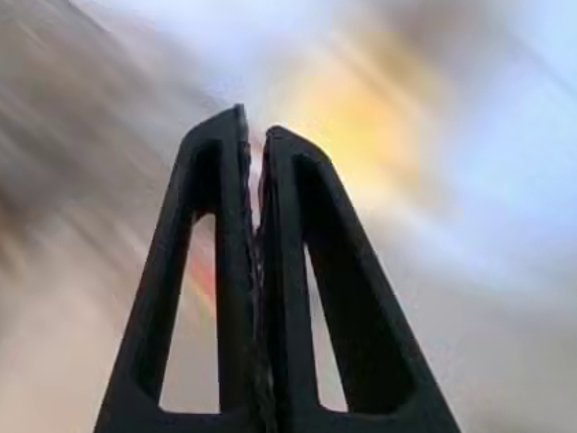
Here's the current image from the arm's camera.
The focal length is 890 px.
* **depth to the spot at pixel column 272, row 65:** 18 in
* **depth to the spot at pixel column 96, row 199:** 19 in
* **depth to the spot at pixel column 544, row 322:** 22 in
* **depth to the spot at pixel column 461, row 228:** 21 in
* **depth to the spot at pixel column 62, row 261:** 19 in
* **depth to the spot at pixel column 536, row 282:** 22 in
